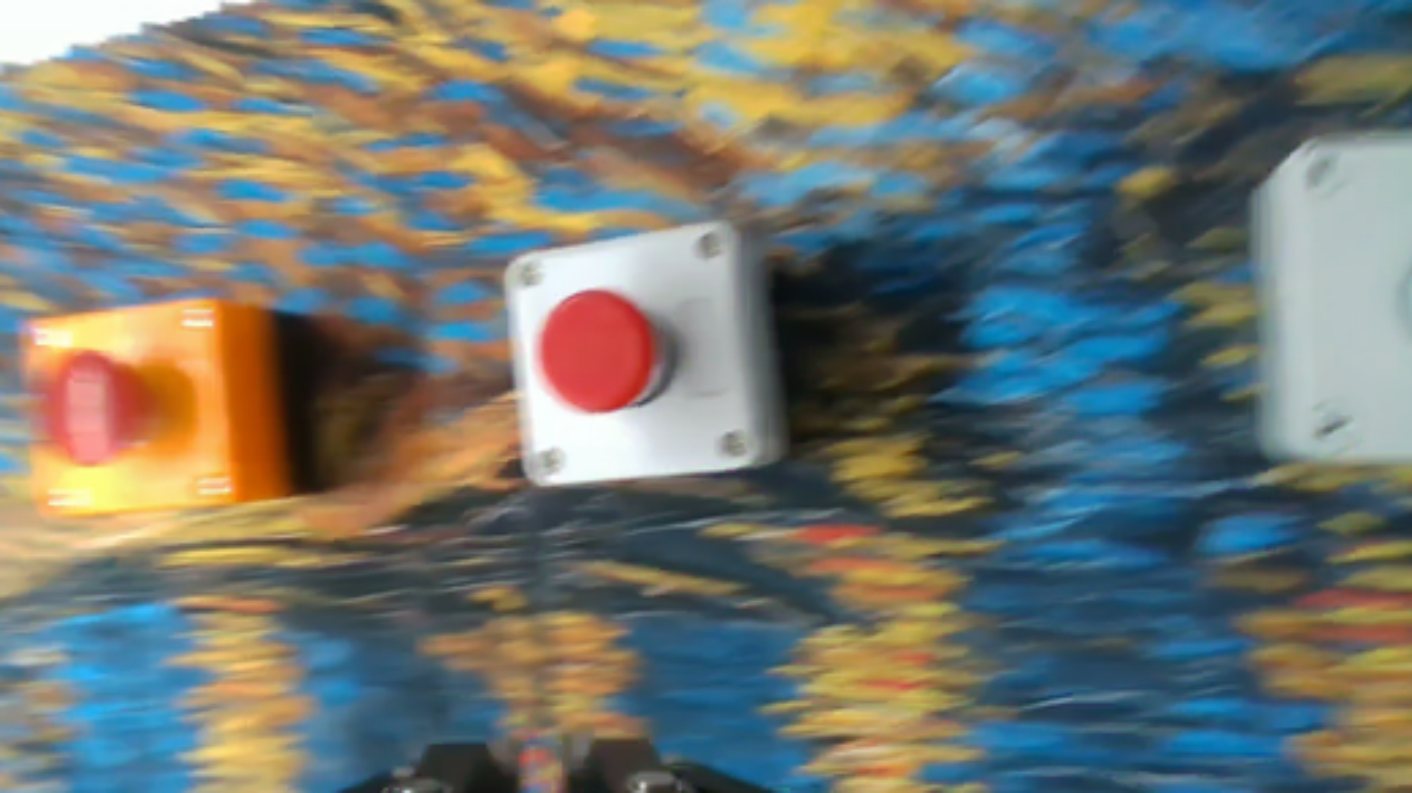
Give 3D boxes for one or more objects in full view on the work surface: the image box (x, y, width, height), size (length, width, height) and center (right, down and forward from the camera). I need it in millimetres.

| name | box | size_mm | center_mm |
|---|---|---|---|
| white box with red button | [505, 223, 282, 263] | [76, 70, 96] | [-16, -11, 376] |
| orange box with red button | [22, 299, 269, 217] | [88, 70, 88] | [-197, 5, 431] |

